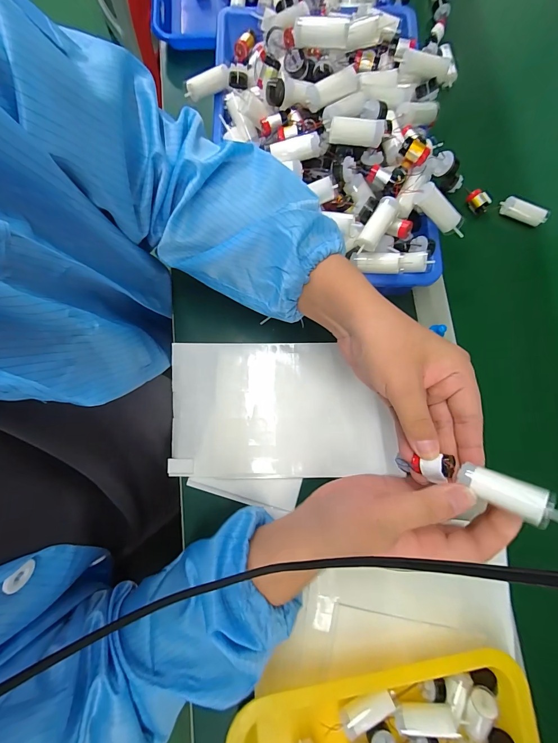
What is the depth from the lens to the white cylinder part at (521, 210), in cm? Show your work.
Edge pixels: (499, 203), (546, 221)
Real span parallel to the image plane ~ 6.3 cm
Apparent span = sqrt((546 - 499)**2 + (221 - 203)**2) = 50 px
Focal length ~ 320 px
Depth = focal length * real span / apparent span = 320 * 6.3 / 50 = 40.3 cm
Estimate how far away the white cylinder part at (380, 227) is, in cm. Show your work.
Edge pixels: (393, 198), (360, 251)
Real span parallel to the image plane ~ 6.0 cm
Apparent span = sqrt((393 - 360)**2 + (251 - 198)**2) = 62 px
Depth = focal length * real span / apparent span = 320 * 6.0 / 62 = 31.0 cm
